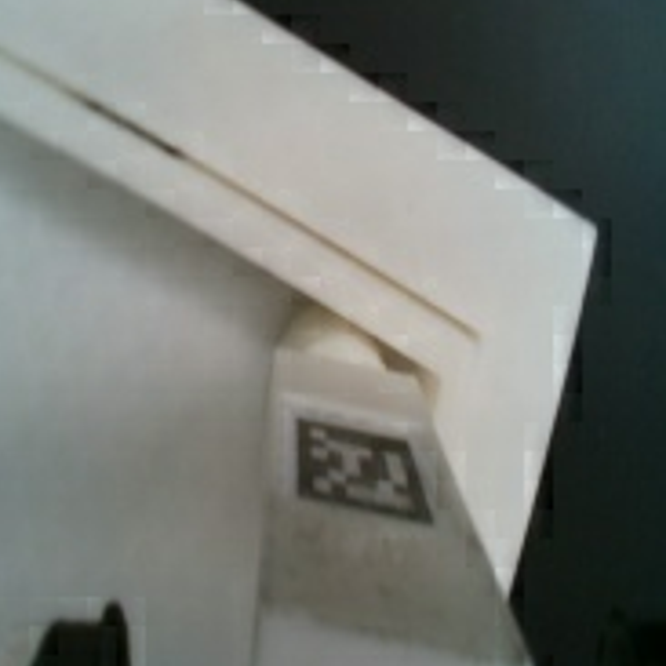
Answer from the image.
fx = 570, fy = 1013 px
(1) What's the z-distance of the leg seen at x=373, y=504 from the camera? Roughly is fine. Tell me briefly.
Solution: Maybe 8 cm.
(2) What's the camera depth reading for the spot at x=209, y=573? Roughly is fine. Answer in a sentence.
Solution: I'd estimate 16 cm.
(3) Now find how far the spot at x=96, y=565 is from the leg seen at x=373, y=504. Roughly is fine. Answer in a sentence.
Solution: They're about 11 cm apart.
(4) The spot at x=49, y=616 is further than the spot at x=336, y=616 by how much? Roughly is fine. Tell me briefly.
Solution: Looks like 10 cm.
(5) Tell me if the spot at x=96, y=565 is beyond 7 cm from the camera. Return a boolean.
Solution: true
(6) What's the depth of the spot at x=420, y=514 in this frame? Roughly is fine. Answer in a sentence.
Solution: The depth is 8 cm.
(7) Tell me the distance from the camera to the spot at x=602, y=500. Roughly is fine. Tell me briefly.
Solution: Close to 17 cm.
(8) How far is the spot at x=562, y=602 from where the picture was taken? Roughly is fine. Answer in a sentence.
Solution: The camera is 17 cm from the spot at x=562, y=602.
